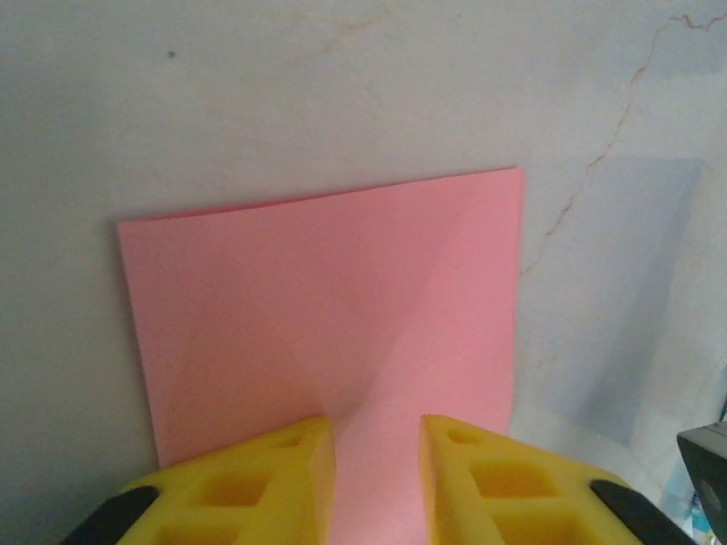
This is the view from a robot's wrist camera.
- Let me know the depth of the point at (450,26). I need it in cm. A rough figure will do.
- 9 centimeters.
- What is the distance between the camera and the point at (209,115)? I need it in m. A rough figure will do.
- 0.06 meters.
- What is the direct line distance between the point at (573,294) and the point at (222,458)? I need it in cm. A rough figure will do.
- 12 centimeters.
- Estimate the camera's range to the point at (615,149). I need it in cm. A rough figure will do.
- 15 centimeters.
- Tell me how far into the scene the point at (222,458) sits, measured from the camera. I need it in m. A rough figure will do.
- 0.07 meters.
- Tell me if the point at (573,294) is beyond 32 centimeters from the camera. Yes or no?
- No.
